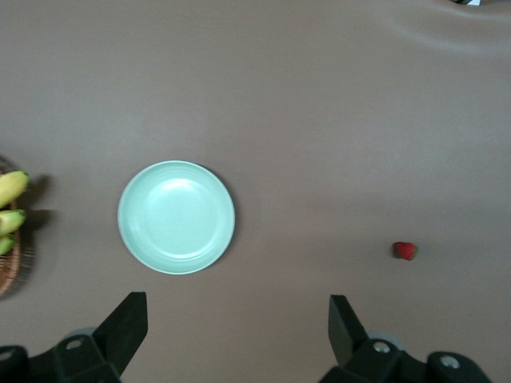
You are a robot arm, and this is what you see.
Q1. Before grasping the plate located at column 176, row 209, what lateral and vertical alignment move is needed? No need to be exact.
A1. Left 13 centimeters, up 0 centimeters

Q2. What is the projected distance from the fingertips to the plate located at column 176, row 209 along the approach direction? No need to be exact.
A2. 39 centimeters

